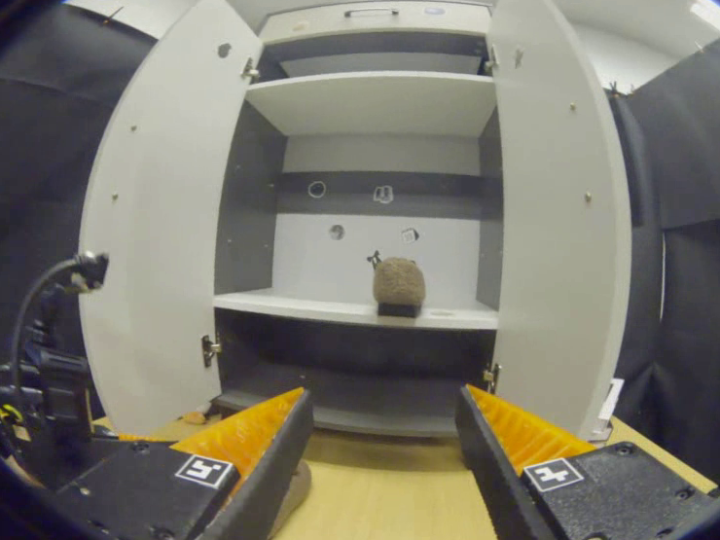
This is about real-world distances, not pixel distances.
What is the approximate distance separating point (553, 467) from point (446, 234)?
653 millimetres

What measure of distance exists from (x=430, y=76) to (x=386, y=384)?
636 mm

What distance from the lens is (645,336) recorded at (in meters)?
0.76

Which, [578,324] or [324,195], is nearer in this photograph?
[578,324]

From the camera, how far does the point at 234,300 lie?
0.47m

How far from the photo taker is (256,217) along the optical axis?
0.65 metres

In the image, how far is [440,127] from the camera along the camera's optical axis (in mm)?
626

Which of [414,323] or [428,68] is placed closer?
[414,323]

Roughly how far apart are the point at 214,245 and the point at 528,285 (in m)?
0.46

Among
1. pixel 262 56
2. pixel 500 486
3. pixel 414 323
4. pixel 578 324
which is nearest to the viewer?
pixel 500 486

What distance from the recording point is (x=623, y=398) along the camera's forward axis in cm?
78.3

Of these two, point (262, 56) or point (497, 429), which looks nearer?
point (497, 429)

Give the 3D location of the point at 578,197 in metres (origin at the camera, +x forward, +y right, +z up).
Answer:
(0.208, 0.181, 0.070)

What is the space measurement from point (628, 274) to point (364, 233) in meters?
0.59

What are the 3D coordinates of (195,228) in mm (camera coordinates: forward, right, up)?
(418, -249, 70)

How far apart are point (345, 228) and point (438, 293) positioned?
272 millimetres

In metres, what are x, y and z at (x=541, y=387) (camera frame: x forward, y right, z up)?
(0.243, 0.172, -0.129)

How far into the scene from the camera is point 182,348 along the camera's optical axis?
15.04 inches

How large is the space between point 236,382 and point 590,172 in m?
0.61

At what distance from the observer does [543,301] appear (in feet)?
0.88

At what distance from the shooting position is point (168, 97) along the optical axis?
294mm

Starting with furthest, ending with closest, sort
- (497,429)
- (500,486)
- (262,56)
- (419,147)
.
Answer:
(419,147) → (262,56) → (497,429) → (500,486)

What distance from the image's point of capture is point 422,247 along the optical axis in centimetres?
68.8
